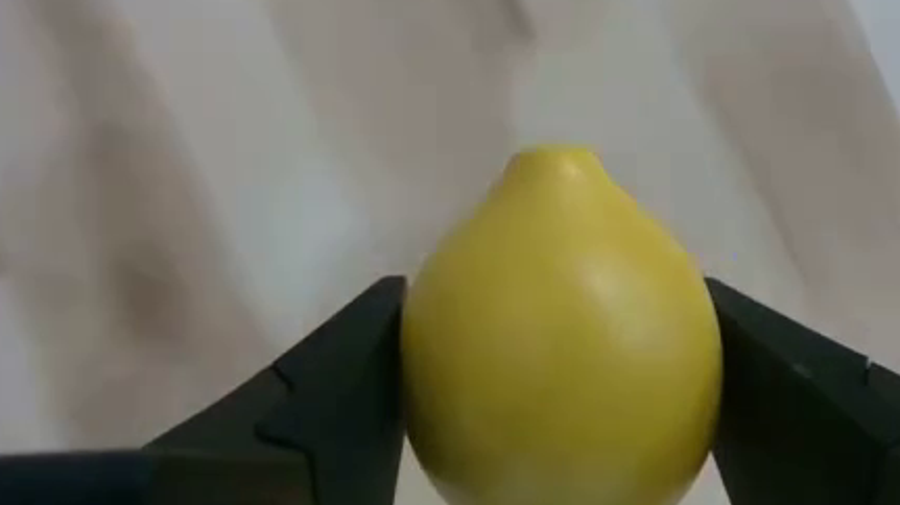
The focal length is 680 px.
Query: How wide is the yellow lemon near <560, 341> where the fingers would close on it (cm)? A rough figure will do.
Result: About 4 cm
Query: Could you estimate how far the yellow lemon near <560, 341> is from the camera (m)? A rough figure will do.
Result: About 0.08 m
